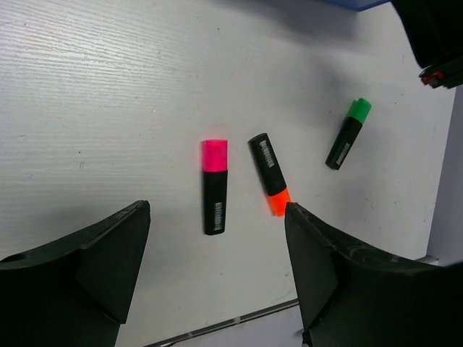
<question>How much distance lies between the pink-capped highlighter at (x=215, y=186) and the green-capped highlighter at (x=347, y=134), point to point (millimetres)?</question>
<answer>The distance is about 212 mm.</answer>
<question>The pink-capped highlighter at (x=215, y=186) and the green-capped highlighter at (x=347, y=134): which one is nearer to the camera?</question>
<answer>The pink-capped highlighter is closer to the camera.</answer>
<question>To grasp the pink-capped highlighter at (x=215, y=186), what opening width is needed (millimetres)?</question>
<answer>Around 27 mm across.</answer>
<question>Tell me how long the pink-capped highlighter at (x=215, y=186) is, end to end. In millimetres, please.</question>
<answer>It measures roughly 104 mm.</answer>
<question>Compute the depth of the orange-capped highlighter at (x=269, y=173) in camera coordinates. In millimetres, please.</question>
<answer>Roughly 335 mm.</answer>
